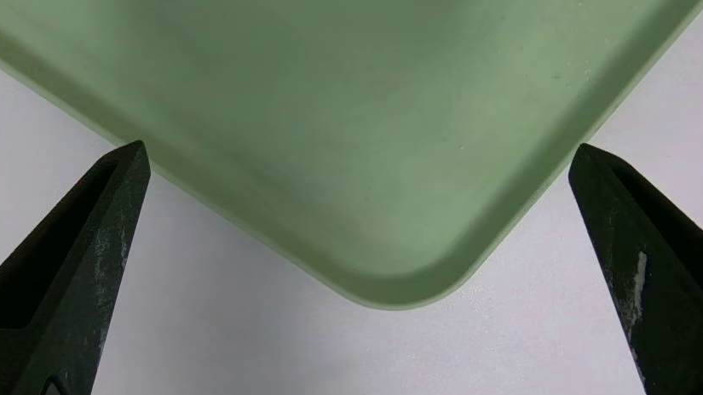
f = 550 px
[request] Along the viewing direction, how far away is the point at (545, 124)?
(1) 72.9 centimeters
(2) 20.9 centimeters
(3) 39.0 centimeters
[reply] 2
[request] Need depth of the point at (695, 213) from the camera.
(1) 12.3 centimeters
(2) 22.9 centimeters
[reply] 2
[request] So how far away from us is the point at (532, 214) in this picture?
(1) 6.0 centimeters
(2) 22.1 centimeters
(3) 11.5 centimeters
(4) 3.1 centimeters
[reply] 2
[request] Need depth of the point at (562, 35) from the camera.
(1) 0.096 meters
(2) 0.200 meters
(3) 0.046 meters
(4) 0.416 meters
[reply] 2
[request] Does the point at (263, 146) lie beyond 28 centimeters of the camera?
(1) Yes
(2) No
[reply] 2
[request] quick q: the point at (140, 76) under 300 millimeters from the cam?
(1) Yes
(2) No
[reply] 1
